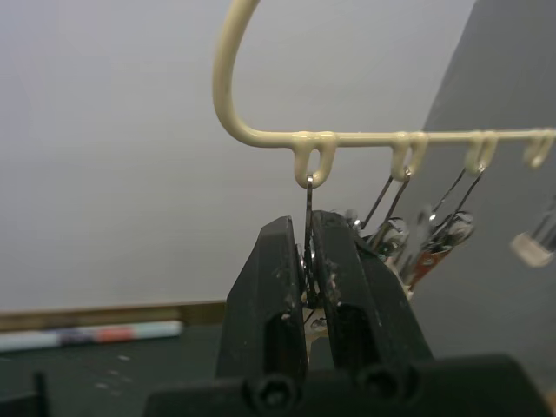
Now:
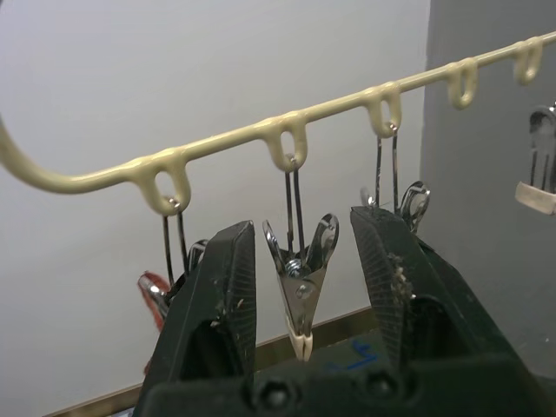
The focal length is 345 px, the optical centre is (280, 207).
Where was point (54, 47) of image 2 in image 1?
out of view
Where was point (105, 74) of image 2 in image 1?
out of view
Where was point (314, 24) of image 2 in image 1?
[356, 15]
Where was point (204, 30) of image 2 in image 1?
out of view
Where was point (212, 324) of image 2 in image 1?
on the gripper
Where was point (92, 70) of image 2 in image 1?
out of view
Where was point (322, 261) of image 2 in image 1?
moved
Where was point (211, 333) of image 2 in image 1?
on the gripper
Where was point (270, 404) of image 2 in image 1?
on the gripper
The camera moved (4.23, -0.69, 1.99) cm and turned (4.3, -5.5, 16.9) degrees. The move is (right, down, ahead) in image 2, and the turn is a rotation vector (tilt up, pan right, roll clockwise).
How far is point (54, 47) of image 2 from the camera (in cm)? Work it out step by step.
Same point in image 1: out of view, so can't triangulate
Depth ≈ 60.7 cm
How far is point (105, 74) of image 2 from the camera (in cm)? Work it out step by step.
Same point in image 1: out of view, so can't triangulate
Depth ≈ 65.0 cm
